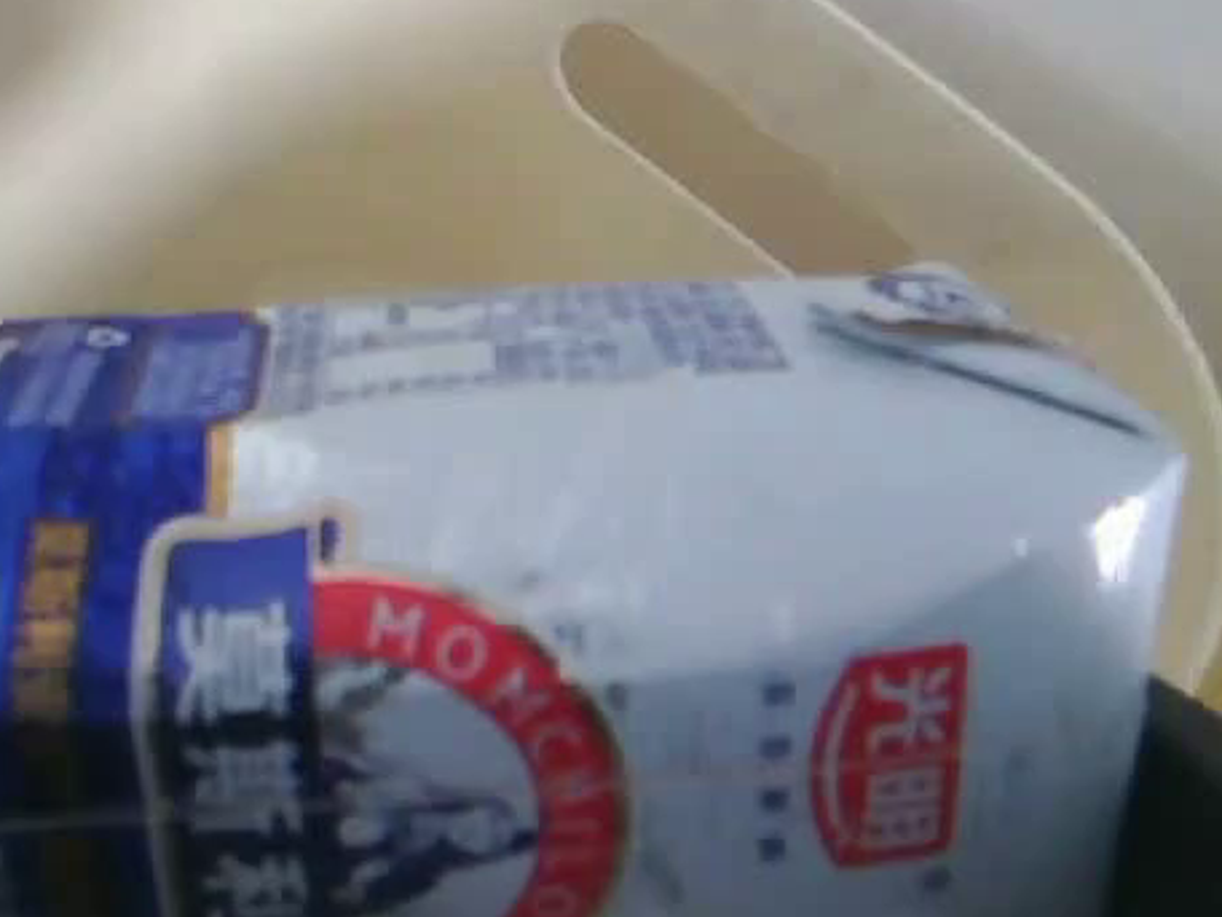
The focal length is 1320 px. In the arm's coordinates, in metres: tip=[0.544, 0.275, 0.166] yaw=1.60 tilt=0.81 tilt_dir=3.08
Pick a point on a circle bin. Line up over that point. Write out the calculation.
Circle bin: pixel (355, 41)
Going straight down, the gripper lands at: (442, 704)
Error right in the picture ≈ -0.009 m
Error up in the picture ≈ 0.127 m
Picture right, in the arm's axes = (cos(yaw), sin(yaw)) = (cos(1.60), sin(1.60)) = (-0.029, 1.000)
Picture up, in the arm's axes = (-sin(yaw), cos(yaw)) = (-1.000, -0.029)
Move = error right × picture right + error up × picture up = -0.009 × (-0.029, 1.000) + 0.127 × (-1.000, -0.029) = (-0.127, -0.013) m
Goal = tip + move = (0.544, 0.275) + (-0.127, -0.013) = (0.417, 0.262) m
Distance to move = √((-0.127)² + (-0.013)²) = 0.128 m
Already lined up (within 0.02 m)? 0.128 ≥ 0.02, so no
